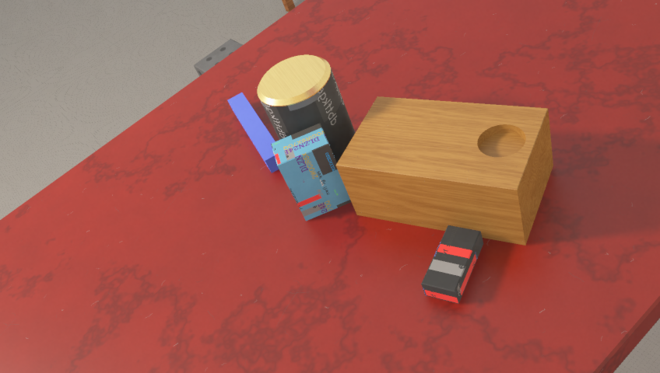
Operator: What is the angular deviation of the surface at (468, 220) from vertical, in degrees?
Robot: 0
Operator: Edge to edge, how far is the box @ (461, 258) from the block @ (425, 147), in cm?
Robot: 0.6
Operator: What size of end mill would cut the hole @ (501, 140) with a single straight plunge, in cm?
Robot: 3.8
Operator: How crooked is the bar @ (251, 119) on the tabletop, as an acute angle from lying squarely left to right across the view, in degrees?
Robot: 65
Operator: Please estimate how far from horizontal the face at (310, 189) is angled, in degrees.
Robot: 90
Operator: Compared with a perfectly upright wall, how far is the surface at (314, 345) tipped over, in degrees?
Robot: 90
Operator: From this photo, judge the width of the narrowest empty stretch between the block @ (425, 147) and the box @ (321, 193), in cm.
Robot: 1.1
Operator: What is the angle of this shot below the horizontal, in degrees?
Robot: 43
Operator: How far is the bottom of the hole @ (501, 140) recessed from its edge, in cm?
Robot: 1.0
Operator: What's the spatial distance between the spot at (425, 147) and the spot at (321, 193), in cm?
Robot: 11.5
